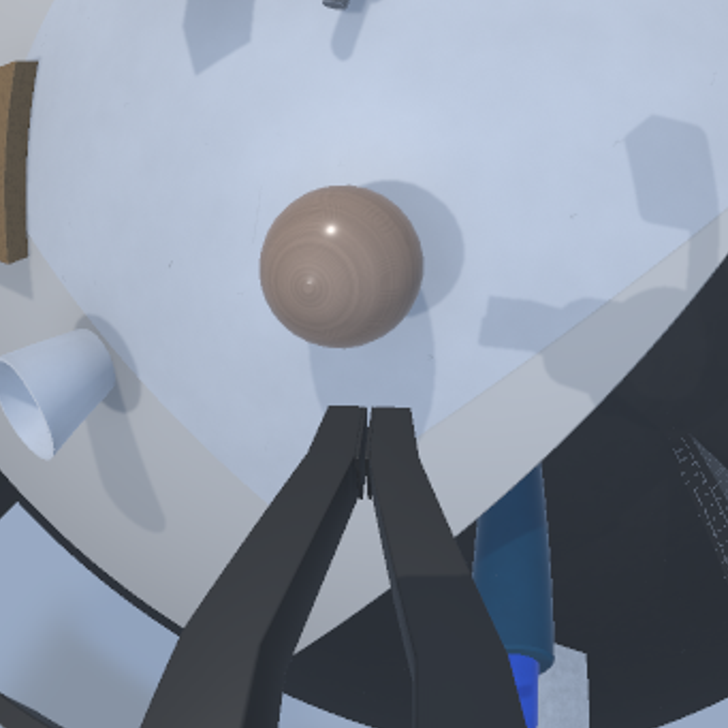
the cup located at (x=56, y=387) depth along approach from the gripper tips (centimetres) ... 8.0
camera-to-ball located at (x=340, y=265) distance (centimetres) ... 13.0
Euclidean distance to the point at (x=607, y=389) from fingertips (centimetres) ... 14.7
